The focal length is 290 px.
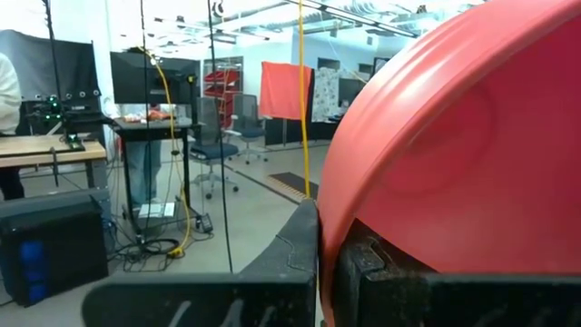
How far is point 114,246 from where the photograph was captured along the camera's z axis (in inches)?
83.66

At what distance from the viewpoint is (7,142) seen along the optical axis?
194.1cm

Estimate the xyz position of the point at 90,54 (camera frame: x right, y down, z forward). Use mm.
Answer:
(-1992, -1106, 2857)

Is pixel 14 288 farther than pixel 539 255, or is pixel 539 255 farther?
pixel 14 288

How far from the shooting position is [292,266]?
0.06 m

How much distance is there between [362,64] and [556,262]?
17.844ft

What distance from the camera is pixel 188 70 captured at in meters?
2.27

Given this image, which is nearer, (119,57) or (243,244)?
(119,57)

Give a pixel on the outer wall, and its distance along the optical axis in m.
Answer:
[399, 204], 0.147 m

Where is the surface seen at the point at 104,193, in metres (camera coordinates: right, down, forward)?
(-1.305, 0.189, 2.023)

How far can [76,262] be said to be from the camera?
5.914ft

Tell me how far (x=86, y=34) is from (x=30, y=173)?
5.437 ft

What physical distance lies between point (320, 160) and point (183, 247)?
2.96 metres

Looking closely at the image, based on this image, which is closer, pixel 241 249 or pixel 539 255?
pixel 539 255

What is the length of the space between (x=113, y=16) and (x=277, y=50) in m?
2.48

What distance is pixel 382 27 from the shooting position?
4489 millimetres

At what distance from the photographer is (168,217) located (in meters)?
2.53

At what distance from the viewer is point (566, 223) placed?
142 mm
